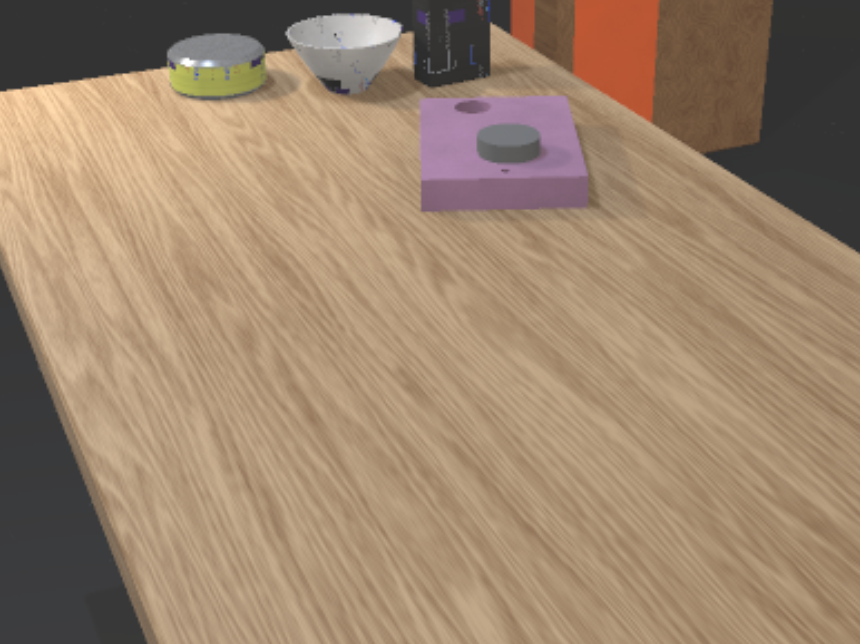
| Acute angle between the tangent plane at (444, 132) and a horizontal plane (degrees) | 0 |
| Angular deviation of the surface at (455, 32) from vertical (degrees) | 0 |
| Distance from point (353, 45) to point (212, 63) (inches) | 5.2 |
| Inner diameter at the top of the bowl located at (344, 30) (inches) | 3.8 |
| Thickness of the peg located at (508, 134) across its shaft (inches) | 1.8 |
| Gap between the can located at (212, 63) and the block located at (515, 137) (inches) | 6.7 |
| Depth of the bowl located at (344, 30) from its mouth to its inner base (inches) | 1.8 |
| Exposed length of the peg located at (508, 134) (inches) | 0.5 |
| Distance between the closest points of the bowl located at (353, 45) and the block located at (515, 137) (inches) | 3.0 |
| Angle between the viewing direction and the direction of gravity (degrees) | 62 |
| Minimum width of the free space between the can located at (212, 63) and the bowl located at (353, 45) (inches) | 1.1 |
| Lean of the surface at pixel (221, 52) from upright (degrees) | 88 |
